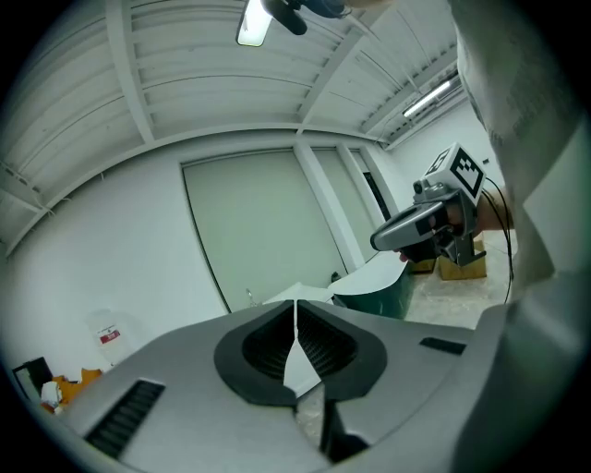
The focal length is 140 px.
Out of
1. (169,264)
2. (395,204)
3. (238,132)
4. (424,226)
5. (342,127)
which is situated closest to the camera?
(424,226)

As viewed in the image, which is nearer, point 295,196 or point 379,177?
point 295,196

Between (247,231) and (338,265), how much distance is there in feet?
4.08

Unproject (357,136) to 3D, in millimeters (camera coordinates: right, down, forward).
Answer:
(1284, -2043, 2385)

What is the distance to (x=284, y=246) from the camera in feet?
5.12

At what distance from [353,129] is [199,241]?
3.16 metres

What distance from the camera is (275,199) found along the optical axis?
164.4cm

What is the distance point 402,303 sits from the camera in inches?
40.59

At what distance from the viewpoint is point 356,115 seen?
2011mm

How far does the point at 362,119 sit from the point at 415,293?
124.06 inches

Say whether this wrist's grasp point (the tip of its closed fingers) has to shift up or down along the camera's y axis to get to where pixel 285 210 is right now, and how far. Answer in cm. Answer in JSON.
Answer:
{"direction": "up", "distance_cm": 35.5}

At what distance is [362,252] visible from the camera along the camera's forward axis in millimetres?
2029

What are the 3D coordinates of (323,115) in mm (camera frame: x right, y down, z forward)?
(449, -1911, 1810)

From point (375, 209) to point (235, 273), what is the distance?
2.34 meters

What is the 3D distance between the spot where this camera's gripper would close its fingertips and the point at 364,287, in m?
1.16

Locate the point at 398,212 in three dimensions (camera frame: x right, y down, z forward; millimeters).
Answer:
(2174, -486, 2540)

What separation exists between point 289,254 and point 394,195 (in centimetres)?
267.9

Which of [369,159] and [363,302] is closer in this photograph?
[363,302]

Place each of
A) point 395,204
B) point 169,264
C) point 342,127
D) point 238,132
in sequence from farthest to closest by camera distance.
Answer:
point 395,204, point 342,127, point 238,132, point 169,264

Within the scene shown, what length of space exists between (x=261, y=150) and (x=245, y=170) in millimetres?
409

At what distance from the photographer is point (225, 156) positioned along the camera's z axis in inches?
57.93

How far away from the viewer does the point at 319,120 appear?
183.9 centimetres

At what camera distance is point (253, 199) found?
1528 millimetres

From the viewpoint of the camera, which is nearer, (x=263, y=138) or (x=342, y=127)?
(x=263, y=138)

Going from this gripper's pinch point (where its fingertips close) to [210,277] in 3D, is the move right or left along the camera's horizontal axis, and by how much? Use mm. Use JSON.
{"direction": "left", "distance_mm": 764}

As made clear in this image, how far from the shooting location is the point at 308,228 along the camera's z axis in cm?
174.3

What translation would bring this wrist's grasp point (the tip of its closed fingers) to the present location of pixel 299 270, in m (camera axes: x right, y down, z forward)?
(0.038, 0.353, 1.460)
